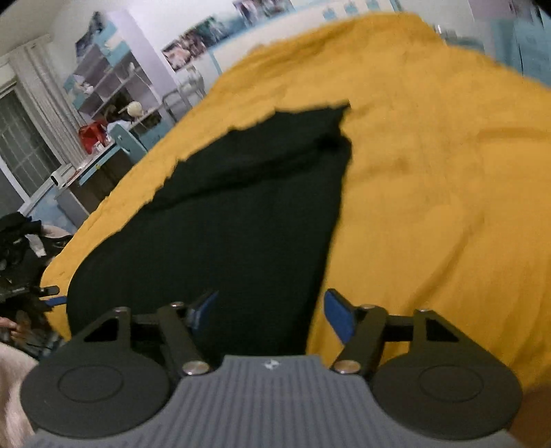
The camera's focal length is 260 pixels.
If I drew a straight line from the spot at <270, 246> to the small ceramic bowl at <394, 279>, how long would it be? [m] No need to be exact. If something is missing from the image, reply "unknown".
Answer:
unknown
Out of the spot at <110, 37> and the spot at <360, 132>, which is closer in?
Answer:
It's the spot at <360, 132>.
Do you have the bedspread in sight?
Answer:
yes
Depth reading at the spot at <245, 33>? [m] No need to be exact.
Answer:
About 1.72 m from the camera.
